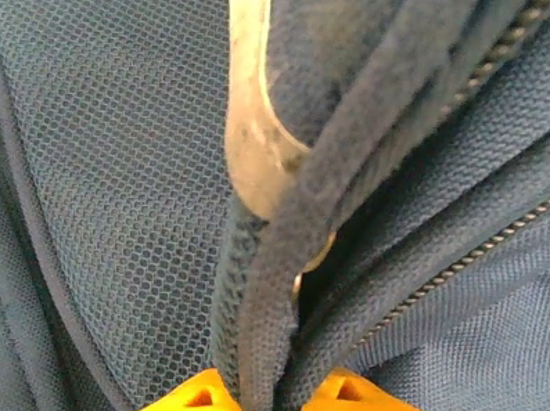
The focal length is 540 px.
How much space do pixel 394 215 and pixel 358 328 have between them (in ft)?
0.053

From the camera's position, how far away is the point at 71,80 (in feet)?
0.414

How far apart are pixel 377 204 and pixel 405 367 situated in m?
0.049

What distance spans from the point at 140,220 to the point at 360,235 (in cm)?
6.2

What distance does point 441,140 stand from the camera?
65 mm

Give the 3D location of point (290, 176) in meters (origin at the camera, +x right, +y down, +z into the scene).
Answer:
(0.002, -0.003, 0.062)

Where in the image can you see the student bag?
[105, 148]

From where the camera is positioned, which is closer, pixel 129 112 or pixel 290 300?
pixel 290 300

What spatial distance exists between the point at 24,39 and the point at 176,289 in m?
0.072

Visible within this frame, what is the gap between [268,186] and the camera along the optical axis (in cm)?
6.3

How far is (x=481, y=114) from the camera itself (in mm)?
63

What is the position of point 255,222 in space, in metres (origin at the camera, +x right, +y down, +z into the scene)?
(-0.002, 0.002, 0.065)

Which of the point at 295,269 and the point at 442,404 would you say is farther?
the point at 442,404

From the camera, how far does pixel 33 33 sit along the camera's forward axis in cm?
12.8

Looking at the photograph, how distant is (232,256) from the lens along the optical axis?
2.67 inches

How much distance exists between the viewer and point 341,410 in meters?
0.076

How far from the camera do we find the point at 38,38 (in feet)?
0.420

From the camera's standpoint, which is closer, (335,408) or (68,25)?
(335,408)
